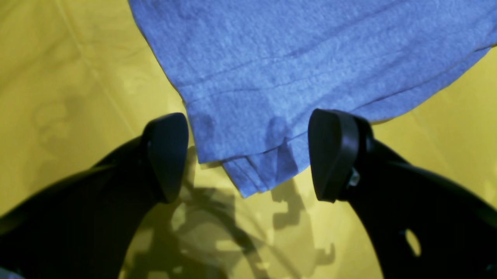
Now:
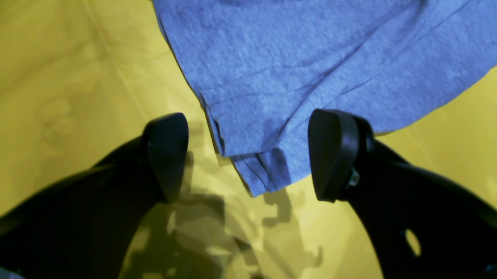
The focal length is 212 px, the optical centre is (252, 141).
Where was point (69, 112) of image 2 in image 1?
[46, 119]
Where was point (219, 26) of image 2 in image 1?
[198, 16]
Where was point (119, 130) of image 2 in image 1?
[99, 135]
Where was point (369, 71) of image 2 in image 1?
[364, 54]
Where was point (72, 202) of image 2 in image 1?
on the gripper
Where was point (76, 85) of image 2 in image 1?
[51, 90]
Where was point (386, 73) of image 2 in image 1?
[383, 56]
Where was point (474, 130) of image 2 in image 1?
[481, 111]
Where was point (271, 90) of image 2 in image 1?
[258, 81]
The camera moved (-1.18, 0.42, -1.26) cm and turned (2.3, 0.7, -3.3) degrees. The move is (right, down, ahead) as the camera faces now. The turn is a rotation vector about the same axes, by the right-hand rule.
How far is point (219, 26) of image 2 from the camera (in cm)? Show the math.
Same point in image 1: (198, 16)
Lens distortion: small
With the camera's turn undone = (198, 16) rotated by (-2.3, -0.7, 3.3) degrees = (203, 24)
Shift in x = 203 − 219 = -16 px
Pixels from centre = 203 − 252 = -49 px
Depth = (focal length × move right − pixels from centre × move ahead) / shift = (212 × (-1.18) − (-49) × (-1.26)) / (-16) = (-250.16 − 61.74) / (-16) = -311.9 / (-16) = 19.5 cm
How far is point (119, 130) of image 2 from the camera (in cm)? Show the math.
Same point in image 1: (99, 135)
Lens distortion: small
With the camera's turn undone = (99, 135) rotated by (-2.3, -0.7, 3.3) degrees = (96, 135)
Shift in x = 96 − 119 = -23 px
Pixels from centre = 96 − 252 = -156 px
Depth = (focal length × move right − pixels from centre × move ahead) / shift = (212 × (-1.18) − (-156) × (-1.26)) / (-23) = (-250.16 − 196.56) / (-23) = -446.72 / (-23) = 19.4 cm
